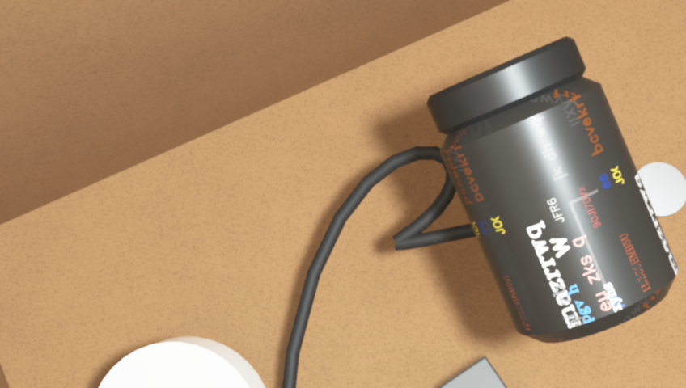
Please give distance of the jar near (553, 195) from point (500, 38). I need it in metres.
Around 0.162 m.
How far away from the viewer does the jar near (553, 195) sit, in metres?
Around 0.360 m.
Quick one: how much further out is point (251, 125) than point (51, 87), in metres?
Around 0.118 m.
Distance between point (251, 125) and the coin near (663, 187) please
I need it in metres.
Around 0.188 m.
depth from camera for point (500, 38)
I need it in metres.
Around 0.506 m.
